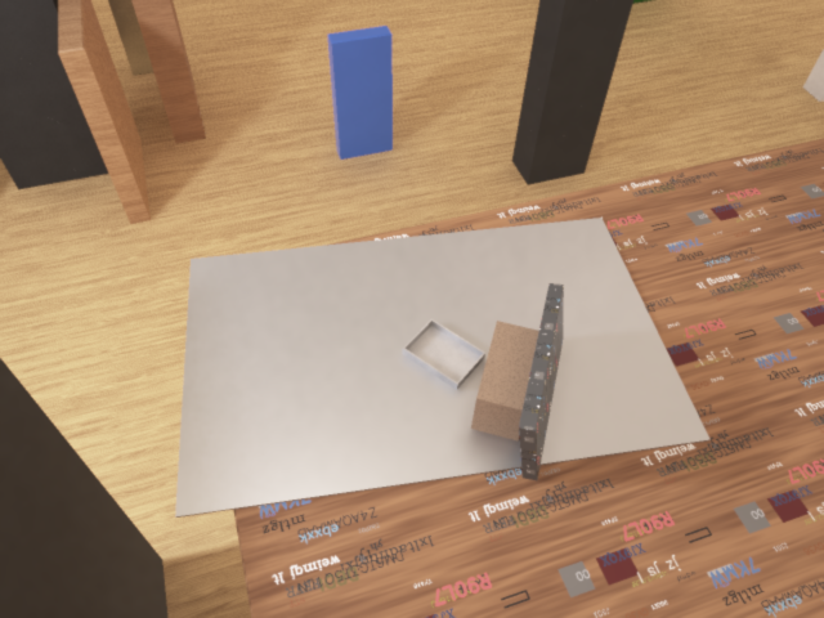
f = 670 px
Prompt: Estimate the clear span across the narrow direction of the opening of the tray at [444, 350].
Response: 5.0 centimetres

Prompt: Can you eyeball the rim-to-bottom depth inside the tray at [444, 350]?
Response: 0.9 centimetres

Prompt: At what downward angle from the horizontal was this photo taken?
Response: 51 degrees

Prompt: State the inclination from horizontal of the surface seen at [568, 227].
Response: 4 degrees

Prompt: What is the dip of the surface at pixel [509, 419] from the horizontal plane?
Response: 90 degrees

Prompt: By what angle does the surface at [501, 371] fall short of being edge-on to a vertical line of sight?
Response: 90 degrees

